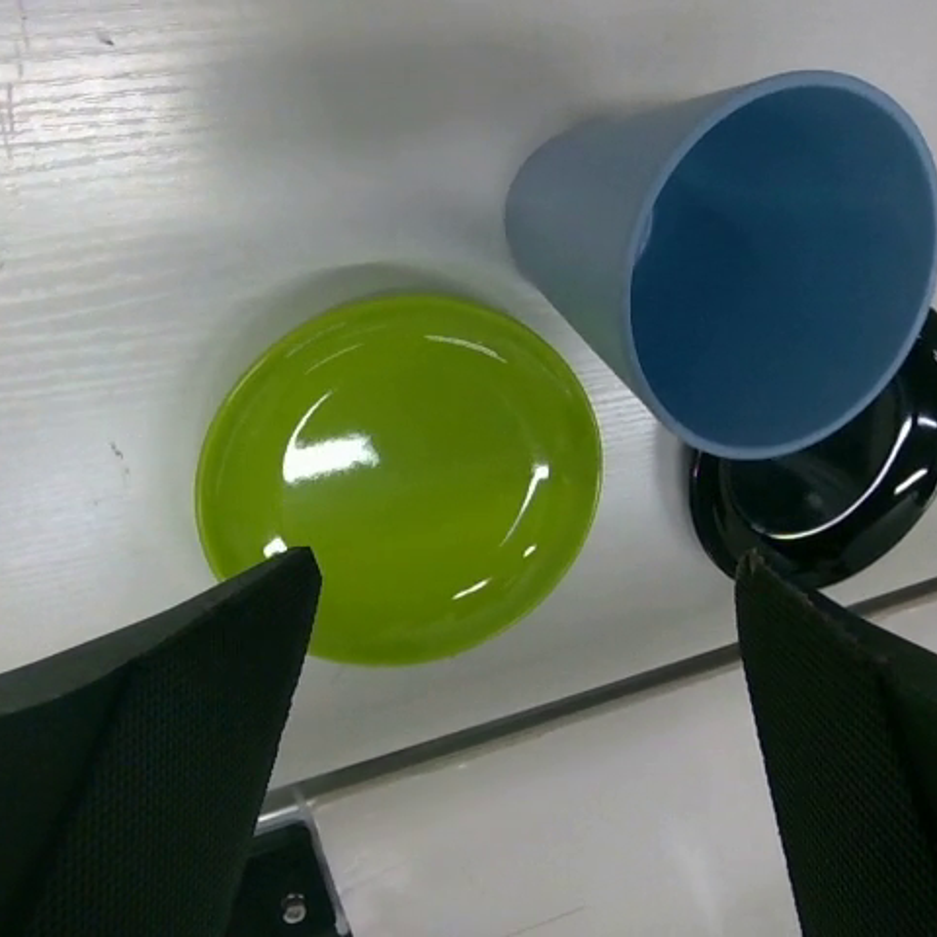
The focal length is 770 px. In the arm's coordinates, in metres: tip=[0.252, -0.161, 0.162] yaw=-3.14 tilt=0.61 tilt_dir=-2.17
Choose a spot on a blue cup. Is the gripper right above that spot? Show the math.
Blue cup: at (736, 243)
Where the gripper would land: (388, 378)
Offset right in the image ≈ 0.105 m
Offset up in the image ≈ 0.049 m
Image right, in the arm's axes = (cos(yaw), sin(yaw)) = (cos(-3.14), sin(-3.14)) = (-1.000, -0.002)
Image up, in the arm's axes = (-sin(yaw), cos(yaw)) = (0.002, -1.000)
Move = offset right × image right + offset up × image up = 0.105 × (-1.000, -0.002) + 0.049 × (0.002, -1.000) = (-0.105, -0.049) m
New position = tip + move = (0.252, -0.161) + (-0.105, -0.049) = (0.147, -0.210) m
Length of the move = √((-0.105)² + (-0.049)²) = 0.116 m
Lined up (within 0.02 m)? 0.116 ≥ 0.02, so no
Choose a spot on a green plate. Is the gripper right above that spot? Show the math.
Green plate: at (410, 438)
Where the gripper would land: (388, 378)
Offset right in the image ≈ 0.007 m
Offset up in the image ≈ -0.024 m
Image right, in the arm's axes = (cos(yaw), sin(yaw)) = (cos(-3.14), sin(-3.14)) = (-1.000, -0.002)
Image up, in the arm's axes = (-sin(yaw), cos(yaw)) = (0.002, -1.000)
Move = offset right × image right + offset up × image up = 0.007 × (-1.000, -0.002) + (-0.024) × (0.002, -1.000) = (-0.007, 0.024) m
New position = tip + move = (0.252, -0.161) + (-0.007, 0.024) = (0.245, -0.137) m
Length of the move = √((-0.007)² + 0.024²) = 0.025 m
Lined up (within 0.02 m)? 0.025 ≥ 0.02, so no
